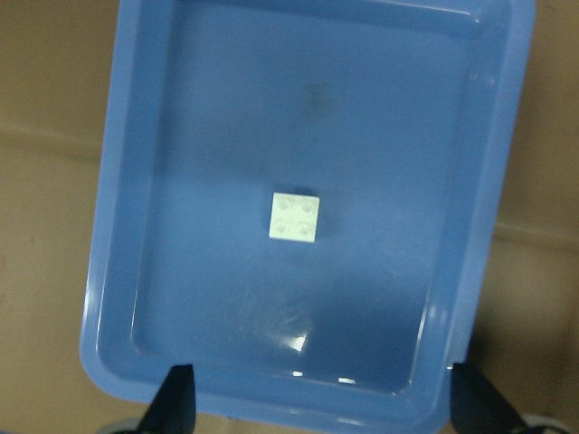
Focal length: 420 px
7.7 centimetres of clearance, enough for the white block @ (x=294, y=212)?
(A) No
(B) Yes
(B) Yes
